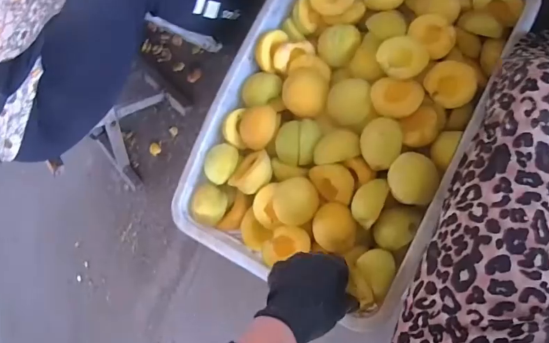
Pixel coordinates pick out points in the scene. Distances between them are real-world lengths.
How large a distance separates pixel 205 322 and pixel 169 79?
0.582m

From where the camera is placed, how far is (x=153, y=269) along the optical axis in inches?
38.26

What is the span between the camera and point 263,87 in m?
0.615

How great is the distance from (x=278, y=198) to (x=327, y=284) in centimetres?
16.3

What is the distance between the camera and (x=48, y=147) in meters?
0.751

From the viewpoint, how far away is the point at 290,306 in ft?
1.381

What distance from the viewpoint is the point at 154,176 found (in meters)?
1.016

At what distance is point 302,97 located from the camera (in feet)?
1.892

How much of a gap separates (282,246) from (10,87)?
1.712 ft

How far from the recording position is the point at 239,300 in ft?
2.739

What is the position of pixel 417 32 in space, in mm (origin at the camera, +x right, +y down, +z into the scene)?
(174, -188, 515)

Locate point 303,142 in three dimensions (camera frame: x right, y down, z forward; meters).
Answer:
(0.037, -0.038, 0.566)

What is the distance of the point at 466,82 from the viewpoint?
0.482 metres

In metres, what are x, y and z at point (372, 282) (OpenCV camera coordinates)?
(0.119, 0.134, 0.500)

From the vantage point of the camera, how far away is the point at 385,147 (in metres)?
0.506
